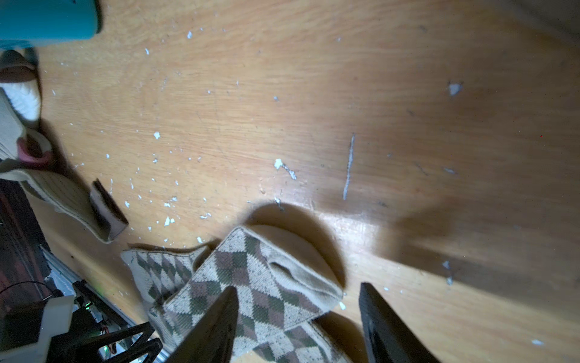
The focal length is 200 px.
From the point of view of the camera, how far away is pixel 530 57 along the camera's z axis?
65 millimetres

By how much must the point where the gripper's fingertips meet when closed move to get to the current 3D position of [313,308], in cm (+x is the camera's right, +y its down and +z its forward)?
(1.3, 2.4, 3.2)

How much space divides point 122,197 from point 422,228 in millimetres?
286

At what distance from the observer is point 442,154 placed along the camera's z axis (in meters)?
0.08

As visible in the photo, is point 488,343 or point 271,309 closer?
point 488,343

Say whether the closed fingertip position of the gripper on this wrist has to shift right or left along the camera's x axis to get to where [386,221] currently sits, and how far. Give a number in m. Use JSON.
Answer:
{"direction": "right", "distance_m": 0.047}

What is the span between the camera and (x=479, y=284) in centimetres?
9.1

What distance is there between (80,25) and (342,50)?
0.627ft

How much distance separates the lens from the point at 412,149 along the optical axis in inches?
3.45

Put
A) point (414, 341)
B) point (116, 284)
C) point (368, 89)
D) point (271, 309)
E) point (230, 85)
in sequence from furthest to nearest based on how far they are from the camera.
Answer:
point (116, 284), point (271, 309), point (230, 85), point (368, 89), point (414, 341)

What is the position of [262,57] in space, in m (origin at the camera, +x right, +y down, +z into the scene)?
(-0.016, -0.060, 0.107)

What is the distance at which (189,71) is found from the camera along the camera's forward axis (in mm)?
132

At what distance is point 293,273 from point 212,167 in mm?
88

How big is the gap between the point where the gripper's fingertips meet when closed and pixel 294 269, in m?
0.02

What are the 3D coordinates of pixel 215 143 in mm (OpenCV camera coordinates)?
(-53, -23, 140)

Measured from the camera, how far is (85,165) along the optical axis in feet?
0.83

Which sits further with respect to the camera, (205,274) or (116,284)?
(116,284)

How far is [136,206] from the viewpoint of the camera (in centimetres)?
22.0

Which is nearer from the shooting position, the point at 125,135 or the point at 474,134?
the point at 474,134

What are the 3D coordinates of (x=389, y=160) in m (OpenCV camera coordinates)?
(0.045, -0.009, 0.093)

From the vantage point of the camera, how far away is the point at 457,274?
0.307 feet

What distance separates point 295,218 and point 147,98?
14.6 cm

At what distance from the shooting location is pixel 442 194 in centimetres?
8.7

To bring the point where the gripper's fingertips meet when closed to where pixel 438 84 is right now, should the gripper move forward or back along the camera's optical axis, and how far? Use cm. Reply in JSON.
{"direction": "back", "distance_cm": 1.7}

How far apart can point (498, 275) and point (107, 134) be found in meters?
0.31

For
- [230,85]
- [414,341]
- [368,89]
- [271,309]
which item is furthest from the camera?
[271,309]

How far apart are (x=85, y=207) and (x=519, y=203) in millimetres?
397
